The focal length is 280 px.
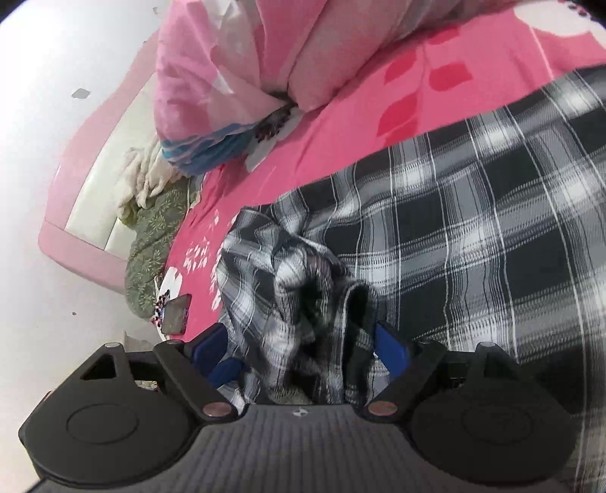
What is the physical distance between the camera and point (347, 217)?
0.702 feet

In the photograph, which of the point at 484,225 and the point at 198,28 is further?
the point at 198,28

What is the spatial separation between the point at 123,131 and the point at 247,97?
34.11 inches

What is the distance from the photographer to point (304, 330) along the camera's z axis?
0.460ft

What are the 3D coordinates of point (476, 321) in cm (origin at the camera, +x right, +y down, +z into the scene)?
(7.7, 2.6, 10.7)

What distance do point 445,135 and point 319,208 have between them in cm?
12.6

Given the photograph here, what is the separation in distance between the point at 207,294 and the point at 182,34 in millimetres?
382

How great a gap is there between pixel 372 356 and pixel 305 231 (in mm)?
133

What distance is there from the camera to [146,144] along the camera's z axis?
29.46 inches

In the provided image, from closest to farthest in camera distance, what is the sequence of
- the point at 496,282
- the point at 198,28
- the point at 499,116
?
the point at 496,282, the point at 499,116, the point at 198,28

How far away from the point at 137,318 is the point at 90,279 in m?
0.257

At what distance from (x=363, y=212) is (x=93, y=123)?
1222 millimetres

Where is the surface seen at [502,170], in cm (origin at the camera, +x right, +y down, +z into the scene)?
(11.1, -5.1, 12.3)

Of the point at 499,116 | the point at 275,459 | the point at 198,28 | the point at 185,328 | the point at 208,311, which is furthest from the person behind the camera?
the point at 185,328

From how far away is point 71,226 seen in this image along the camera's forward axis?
81.0cm

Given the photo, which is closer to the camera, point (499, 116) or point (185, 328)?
point (499, 116)

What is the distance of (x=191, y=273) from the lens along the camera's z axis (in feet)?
1.789

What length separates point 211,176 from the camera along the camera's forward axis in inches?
29.51

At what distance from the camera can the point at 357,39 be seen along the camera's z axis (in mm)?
258

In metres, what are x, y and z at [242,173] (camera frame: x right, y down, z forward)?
(-0.120, -0.177, 0.544)

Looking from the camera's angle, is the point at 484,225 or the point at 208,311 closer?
the point at 484,225

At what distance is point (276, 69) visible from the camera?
1.044 feet

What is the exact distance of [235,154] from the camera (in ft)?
1.868
